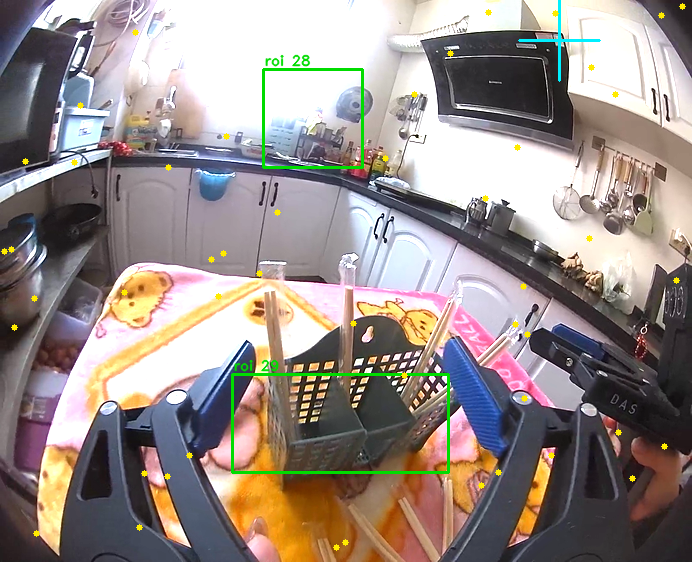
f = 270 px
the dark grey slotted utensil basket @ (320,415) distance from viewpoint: 25.6 cm
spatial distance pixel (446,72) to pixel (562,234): 110.4 cm
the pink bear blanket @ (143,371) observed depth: 25.4 cm
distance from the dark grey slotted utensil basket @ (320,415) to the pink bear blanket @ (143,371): 23.6 cm
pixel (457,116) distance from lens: 128.8 cm
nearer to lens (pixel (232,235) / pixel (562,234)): Pixel (562,234)
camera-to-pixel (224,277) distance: 51.9 cm
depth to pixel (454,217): 114.6 cm
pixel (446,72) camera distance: 114.7 cm
